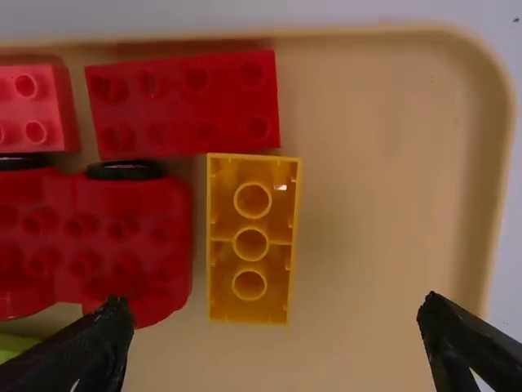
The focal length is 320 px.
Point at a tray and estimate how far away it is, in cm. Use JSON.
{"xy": [397, 113], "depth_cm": 12.2}
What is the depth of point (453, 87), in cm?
11.8
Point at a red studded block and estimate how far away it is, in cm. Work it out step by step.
Position in the image: (209, 102)
Edges: (92, 113), (276, 99)
Size in the image = √((276 - 92)² + (113 - 99)²) = 185 px
True size ≈ 6.4 cm
Depth = focal length × true size / size in the image = 320 × 6.4 / 185 = 11.1 cm
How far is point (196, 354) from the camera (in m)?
0.15
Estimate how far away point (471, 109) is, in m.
0.12
